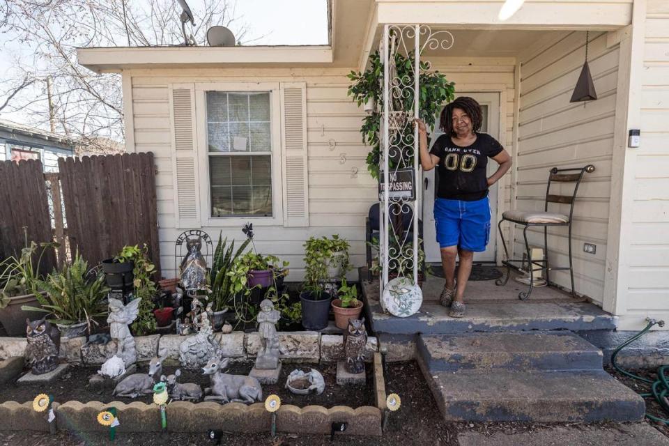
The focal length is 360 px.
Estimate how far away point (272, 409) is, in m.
1.911
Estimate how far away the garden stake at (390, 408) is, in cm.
190.9
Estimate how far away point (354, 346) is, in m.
2.500
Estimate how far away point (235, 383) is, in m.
2.170
